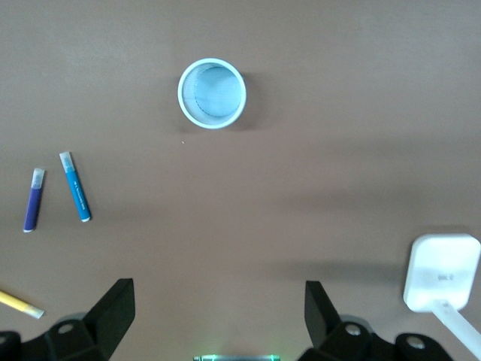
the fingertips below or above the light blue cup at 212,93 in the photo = below
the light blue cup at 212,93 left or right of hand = left
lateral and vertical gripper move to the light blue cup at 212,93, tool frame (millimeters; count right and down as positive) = -35, -165
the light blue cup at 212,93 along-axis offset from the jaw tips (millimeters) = 328
